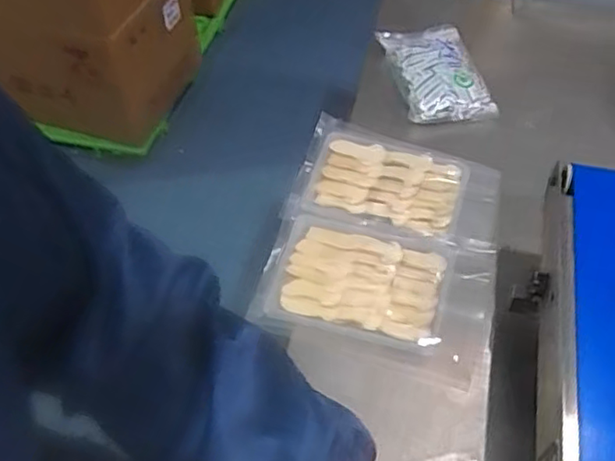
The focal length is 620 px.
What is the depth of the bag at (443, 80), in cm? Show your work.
Edge pixels: (374, 33), (497, 115)
Real size ≈ 24.5 cm
Apparent size = √((497 − 374)² + (115 − 33)²) = 148 px
Depth = focal length × real size / apparent size = 620 × 24.5 / 148 = 102.6 cm
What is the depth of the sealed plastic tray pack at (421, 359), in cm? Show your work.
Edge pixels: (269, 256), (490, 330)
Real size ≈ 27.9 cm
Apparent size = √((490 − 269)² + (330 − 256)²) = 233 px
Depth = focal length × real size / apparent size = 620 × 27.9 / 233 = 74.2 cm
